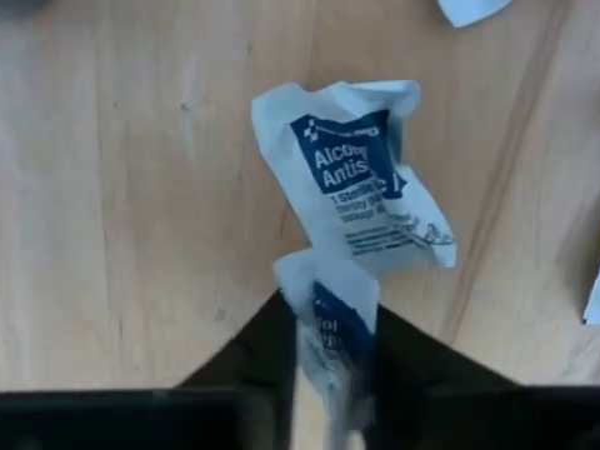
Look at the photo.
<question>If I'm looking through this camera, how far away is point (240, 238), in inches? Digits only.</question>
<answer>3.8</answer>
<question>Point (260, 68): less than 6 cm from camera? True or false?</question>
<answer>false</answer>
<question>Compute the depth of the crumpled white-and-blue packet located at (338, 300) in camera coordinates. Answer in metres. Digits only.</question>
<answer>0.086</answer>
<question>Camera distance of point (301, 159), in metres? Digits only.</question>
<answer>0.083</answer>
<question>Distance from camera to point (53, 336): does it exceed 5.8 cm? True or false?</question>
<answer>true</answer>
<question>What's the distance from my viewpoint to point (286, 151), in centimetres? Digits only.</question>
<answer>8.3</answer>
